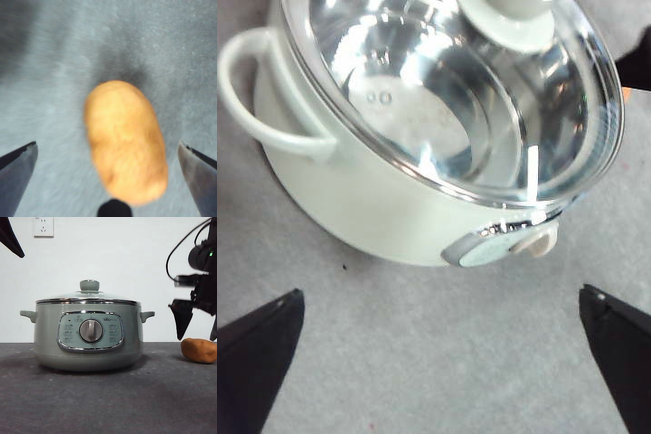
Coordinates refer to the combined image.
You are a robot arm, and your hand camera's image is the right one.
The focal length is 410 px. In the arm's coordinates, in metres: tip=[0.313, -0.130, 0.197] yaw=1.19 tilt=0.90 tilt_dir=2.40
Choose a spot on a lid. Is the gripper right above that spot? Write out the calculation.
Lid: pixel (446, 100)
Where the gripper would land: (333, 368)
Offset right in the picture ≈ 0.075 m
Offset up in the picture ≈ 0.246 m
Picture right, in the arm's axes = (cos(yaw), sin(yaw)) = (cos(1.19), sin(1.19)) = (0.372, 0.928)
Picture up, in the arm's axes = (-sin(yaw), cos(yaw)) = (-0.928, 0.372)
Move = offset right × picture right + offset up × picture up = 0.075 × (0.372, 0.928) + 0.246 × (-0.928, 0.372) = (-0.200, 0.161) m
New position = tip + move = (0.313, -0.130) + (-0.200, 0.161) = (0.113, 0.031) m
Distance to move = √((-0.200)² + 0.161²) = 0.257 m
Lined up (within 0.02 m)? 0.257 ≥ 0.02, so no
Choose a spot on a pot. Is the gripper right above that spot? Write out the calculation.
Pot: pixel (373, 207)
Where the gripper would land: (333, 368)
Offset right in the picture ≈ -0.003 m
Offset up in the picture ≈ 0.081 m
Picture right, in the arm's axes = (cos(yaw), sin(yaw)) = (cos(1.19), sin(1.19)) = (0.372, 0.928)
Picture up, in the arm's axes = (-sin(yaw), cos(yaw)) = (-0.928, 0.372)
Move = offset right × picture right + offset up × picture up = -0.003 × (0.372, 0.928) + 0.081 × (-0.928, 0.372) = (-0.076, 0.027) m
New position = tip + move = (0.313, -0.130) + (-0.076, 0.027) = (0.237, -0.103) m
Distance to move = √((-0.076)² + 0.027²) = 0.081 m
Lined up (within 0.02 m)? 0.081 ≥ 0.02, so no
